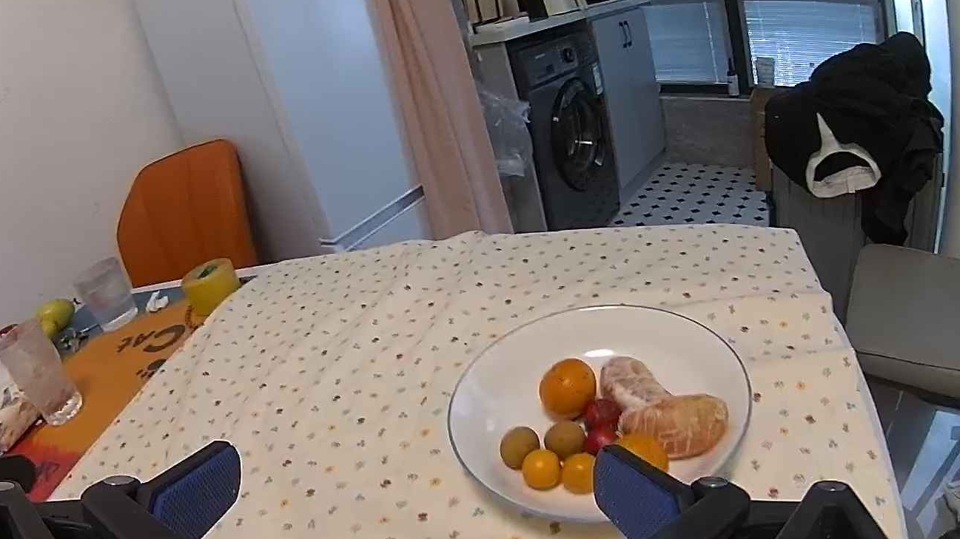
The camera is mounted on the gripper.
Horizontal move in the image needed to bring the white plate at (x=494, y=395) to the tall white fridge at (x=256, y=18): left.
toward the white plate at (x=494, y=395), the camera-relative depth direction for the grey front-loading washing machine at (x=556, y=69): closer
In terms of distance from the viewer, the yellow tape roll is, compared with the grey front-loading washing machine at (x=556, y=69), closer.
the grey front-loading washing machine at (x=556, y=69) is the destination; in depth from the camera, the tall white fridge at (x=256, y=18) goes farther
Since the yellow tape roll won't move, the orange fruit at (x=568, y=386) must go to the left in the image to meet it.
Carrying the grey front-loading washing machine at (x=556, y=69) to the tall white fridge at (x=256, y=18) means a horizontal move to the left in the frame.
